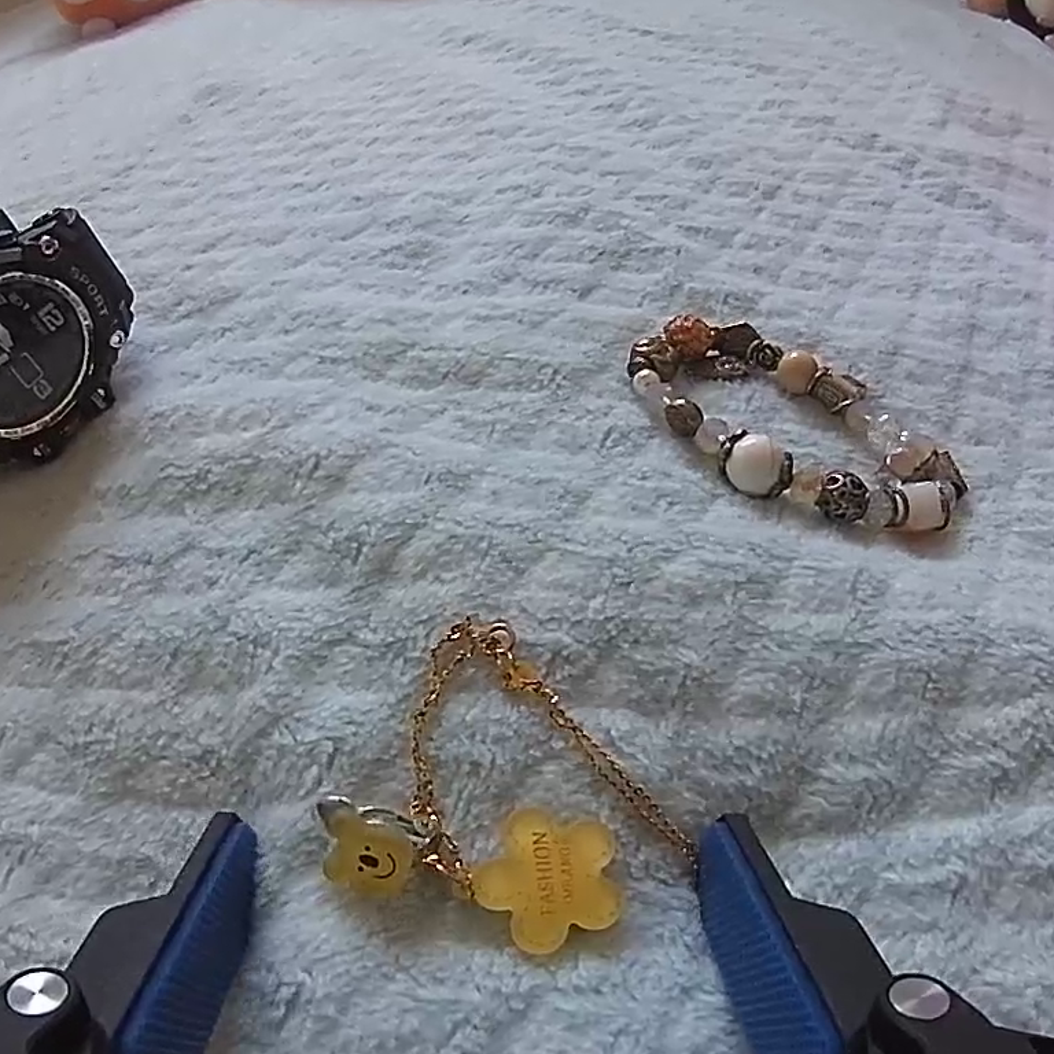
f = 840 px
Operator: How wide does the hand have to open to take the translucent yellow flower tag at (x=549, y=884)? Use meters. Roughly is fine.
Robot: Somewhere near 0.02 meters.
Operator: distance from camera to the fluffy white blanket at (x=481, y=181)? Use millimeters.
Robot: It's about 242 millimeters away.
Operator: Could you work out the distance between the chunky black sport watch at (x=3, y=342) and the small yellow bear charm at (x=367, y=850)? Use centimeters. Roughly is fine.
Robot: Close to 14 centimeters.
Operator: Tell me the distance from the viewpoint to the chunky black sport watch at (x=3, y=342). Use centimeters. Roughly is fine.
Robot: Roughly 16 centimeters.
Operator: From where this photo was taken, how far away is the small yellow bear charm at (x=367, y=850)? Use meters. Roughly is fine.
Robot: The depth is 0.11 meters.
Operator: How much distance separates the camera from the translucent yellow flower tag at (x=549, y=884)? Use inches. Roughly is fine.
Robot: It's about 4 inches away.
